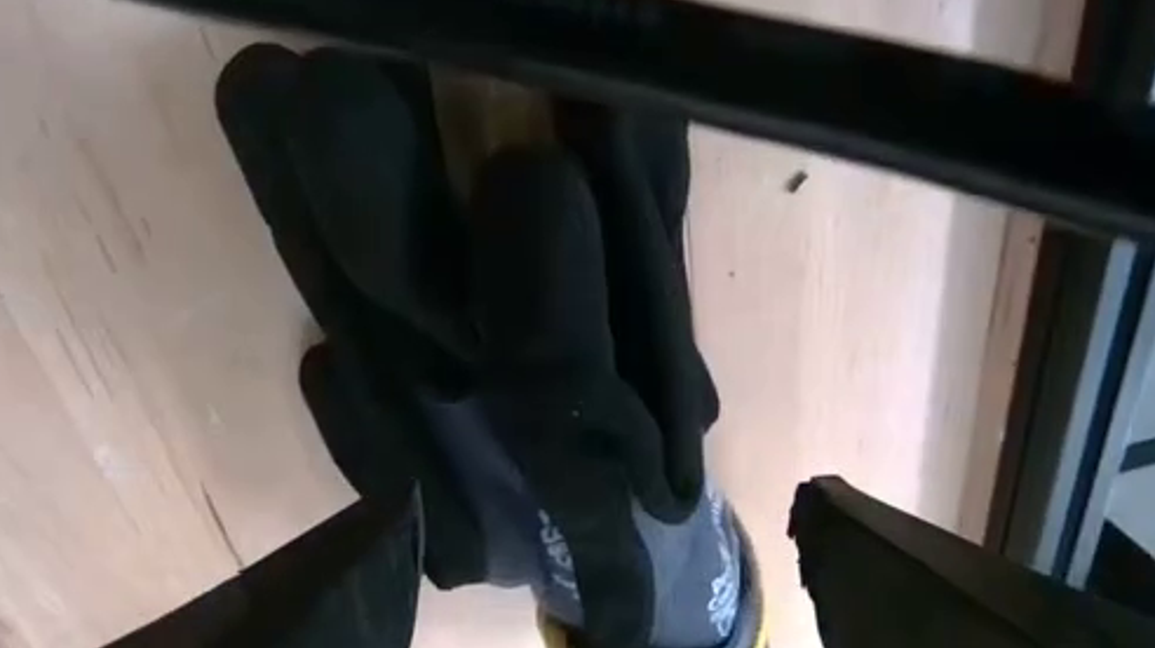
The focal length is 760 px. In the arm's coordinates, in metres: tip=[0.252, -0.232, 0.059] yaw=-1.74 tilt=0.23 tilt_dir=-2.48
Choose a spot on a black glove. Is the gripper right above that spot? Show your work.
Black glove: at (531, 400)
Where the gripper would land: (592, 445)
Gap right in the image ≈ -0.009 m
Gap up in the image ≈ 0.007 m
Image right, in the arm's axes = (cos(yaw), sin(yaw)) = (cos(-1.74), sin(-1.74)) = (-0.168, -0.986)
Image up, in the arm's axes = (-sin(yaw), cos(yaw)) = (0.986, -0.168)
Move = gap right · image right + gap up · image up = -0.009 · (-0.168, -0.986) + 0.007 · (0.986, -0.168) = (0.008, 0.008) m
Target = tip + move = (0.252, -0.232) + (0.008, 0.008) = (0.260, -0.224) m
Distance to move = √(0.008² + 0.008²) = 0.011 m
Lined up (within 0.02 m)? 0.011 < 0.02, so yes
